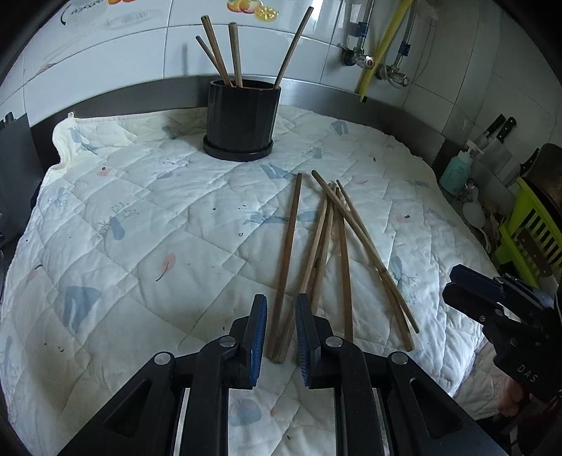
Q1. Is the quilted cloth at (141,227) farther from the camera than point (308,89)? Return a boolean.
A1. False

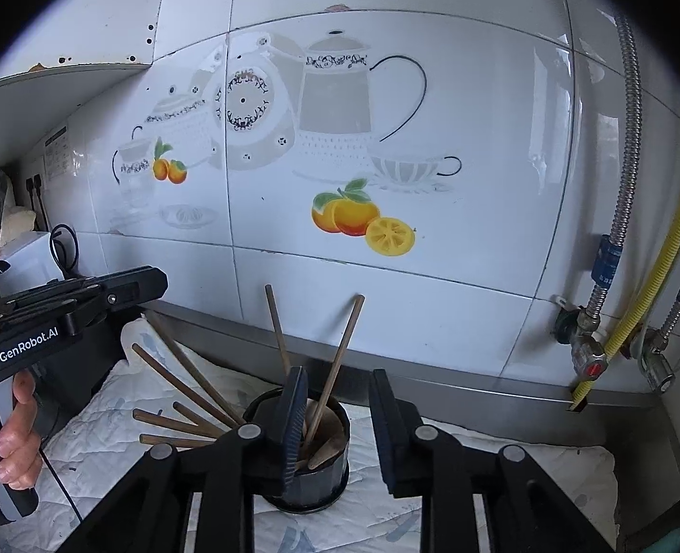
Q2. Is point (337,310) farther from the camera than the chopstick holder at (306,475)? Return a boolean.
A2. True

